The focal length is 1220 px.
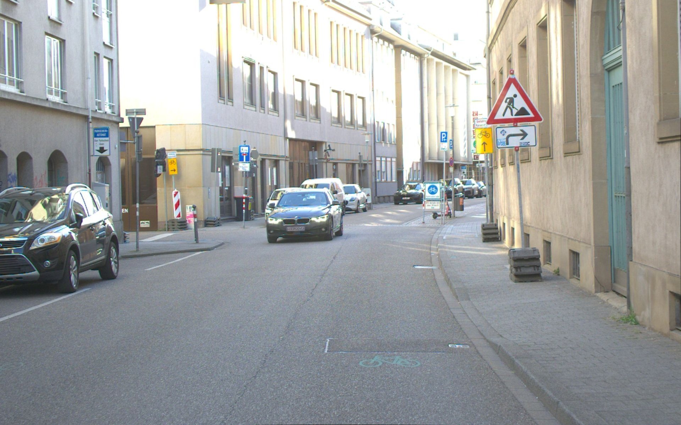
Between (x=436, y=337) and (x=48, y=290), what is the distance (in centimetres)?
891

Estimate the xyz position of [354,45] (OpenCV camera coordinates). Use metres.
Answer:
(1.03, -9.98, 75.10)

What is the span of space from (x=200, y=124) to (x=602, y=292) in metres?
33.4

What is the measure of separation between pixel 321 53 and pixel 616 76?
52363mm

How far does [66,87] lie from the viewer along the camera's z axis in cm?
2922

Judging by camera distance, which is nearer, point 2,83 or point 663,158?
point 663,158

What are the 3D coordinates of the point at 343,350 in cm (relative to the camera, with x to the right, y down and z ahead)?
(4, 132, 1135)

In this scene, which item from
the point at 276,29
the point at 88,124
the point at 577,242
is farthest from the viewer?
the point at 276,29

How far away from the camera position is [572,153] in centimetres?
1760

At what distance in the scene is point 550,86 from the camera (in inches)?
792

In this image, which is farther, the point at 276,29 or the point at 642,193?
the point at 276,29

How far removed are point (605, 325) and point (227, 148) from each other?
3598 centimetres

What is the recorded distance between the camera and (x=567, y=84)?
17.9 m

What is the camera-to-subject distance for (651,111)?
11544 mm

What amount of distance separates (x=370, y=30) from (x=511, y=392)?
70.7 m

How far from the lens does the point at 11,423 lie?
809 cm

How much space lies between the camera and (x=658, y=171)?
37.5ft

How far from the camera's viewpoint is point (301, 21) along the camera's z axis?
207ft

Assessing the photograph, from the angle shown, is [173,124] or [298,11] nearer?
[173,124]

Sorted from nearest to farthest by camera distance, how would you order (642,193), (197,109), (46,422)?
(46,422) < (642,193) < (197,109)

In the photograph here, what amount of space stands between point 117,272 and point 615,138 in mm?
9926

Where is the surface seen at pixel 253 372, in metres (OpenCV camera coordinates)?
(-0.70, 1.33, 9.94)

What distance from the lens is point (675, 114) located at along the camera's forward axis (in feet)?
35.4
